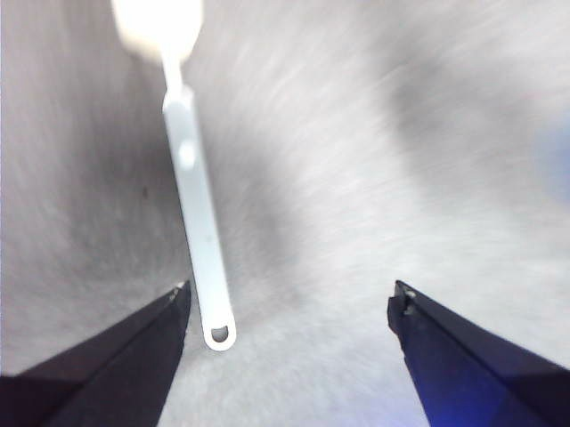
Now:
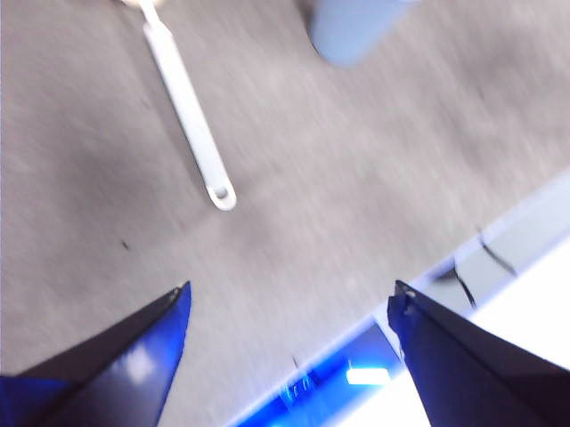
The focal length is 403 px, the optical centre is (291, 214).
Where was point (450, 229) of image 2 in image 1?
hidden
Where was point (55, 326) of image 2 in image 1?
out of view
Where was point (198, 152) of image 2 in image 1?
[199, 269]
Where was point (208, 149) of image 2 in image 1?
[214, 267]
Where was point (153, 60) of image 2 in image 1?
[167, 137]
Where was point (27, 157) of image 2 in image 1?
out of view
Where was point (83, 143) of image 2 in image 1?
[53, 240]
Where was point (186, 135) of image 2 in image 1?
[189, 243]
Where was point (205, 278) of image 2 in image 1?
out of view
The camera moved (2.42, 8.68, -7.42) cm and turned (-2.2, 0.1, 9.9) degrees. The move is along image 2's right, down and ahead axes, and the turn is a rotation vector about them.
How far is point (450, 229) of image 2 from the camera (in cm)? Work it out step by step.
Same point in image 1: hidden, so can't triangulate
Depth by eye ~ 39.1 cm
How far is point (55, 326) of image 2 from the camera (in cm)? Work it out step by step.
Same point in image 1: out of view, so can't triangulate
Depth by eye ~ 28.0 cm
